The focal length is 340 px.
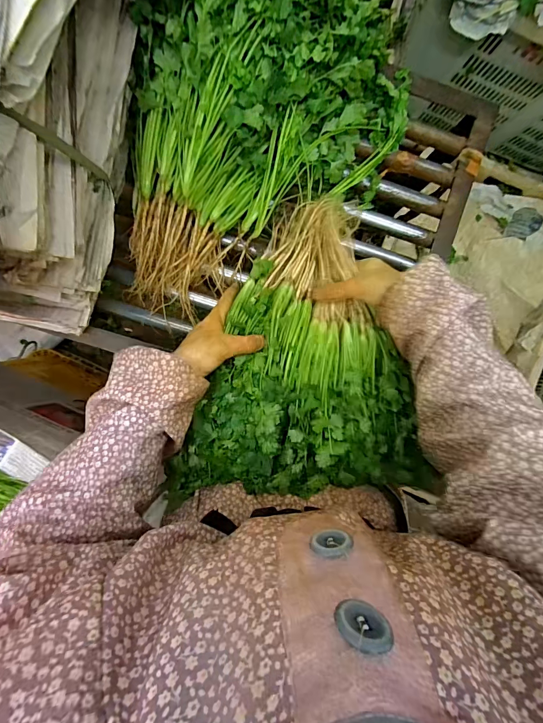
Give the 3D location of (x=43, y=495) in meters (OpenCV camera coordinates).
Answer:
(-0.208, 0.122, 0.312)

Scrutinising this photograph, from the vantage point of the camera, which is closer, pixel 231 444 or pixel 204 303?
pixel 231 444

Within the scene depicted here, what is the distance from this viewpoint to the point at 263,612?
173 mm

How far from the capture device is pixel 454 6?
58.3cm

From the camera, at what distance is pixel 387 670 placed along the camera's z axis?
137 mm

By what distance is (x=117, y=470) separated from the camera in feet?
1.07

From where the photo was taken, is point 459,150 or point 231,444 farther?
point 459,150

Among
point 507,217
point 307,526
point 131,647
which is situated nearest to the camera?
point 131,647

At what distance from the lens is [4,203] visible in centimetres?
27.9

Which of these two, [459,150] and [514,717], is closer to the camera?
[514,717]

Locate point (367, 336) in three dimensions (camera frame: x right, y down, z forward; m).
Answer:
(0.119, -0.032, 0.430)

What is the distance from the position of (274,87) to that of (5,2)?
0.26 m

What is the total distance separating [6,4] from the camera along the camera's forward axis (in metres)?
0.23

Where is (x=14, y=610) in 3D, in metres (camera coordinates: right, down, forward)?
(-0.157, 0.151, 0.209)

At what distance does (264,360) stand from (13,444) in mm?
329

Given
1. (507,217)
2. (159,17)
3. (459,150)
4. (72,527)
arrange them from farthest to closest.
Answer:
(507,217), (459,150), (159,17), (72,527)

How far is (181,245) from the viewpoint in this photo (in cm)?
47.1

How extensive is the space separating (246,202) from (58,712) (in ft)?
1.55

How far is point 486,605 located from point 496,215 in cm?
99.1

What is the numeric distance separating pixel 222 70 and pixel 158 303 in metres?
0.28

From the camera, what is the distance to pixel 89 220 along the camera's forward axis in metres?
0.38

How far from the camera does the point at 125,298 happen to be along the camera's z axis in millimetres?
485

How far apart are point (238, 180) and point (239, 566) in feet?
1.39
